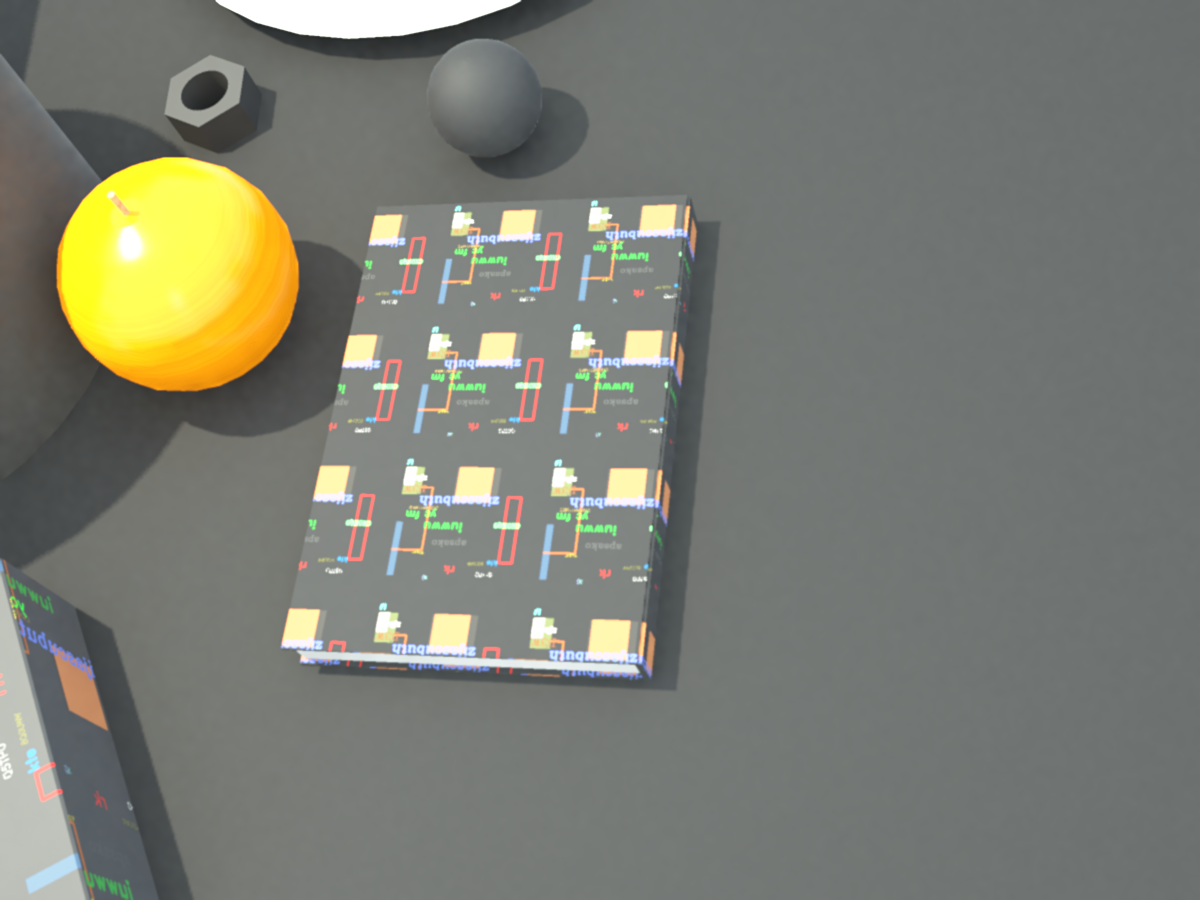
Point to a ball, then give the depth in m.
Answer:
(484, 98), 0.515 m

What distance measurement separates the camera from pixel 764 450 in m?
0.47

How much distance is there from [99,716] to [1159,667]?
13.01 inches

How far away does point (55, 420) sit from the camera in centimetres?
53.5

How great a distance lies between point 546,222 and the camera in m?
0.51

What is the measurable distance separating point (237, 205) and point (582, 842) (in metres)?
0.24

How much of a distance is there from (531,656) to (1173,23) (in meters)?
0.32

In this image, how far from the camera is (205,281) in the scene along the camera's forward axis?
47.3cm

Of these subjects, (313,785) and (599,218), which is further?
(599,218)

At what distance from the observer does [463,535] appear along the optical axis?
1.516 feet

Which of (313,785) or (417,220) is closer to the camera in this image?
(313,785)

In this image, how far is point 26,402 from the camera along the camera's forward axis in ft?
1.70

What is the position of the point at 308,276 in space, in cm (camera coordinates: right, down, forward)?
(-11.0, -6.5, 54.4)

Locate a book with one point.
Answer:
(502, 442)

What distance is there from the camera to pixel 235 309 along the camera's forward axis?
1.580 feet

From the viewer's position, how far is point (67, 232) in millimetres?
487

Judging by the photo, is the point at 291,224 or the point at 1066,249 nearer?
the point at 1066,249

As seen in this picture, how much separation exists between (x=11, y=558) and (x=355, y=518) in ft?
0.45

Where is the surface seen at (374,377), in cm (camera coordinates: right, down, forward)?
(-7.8, -2.5, 49.7)
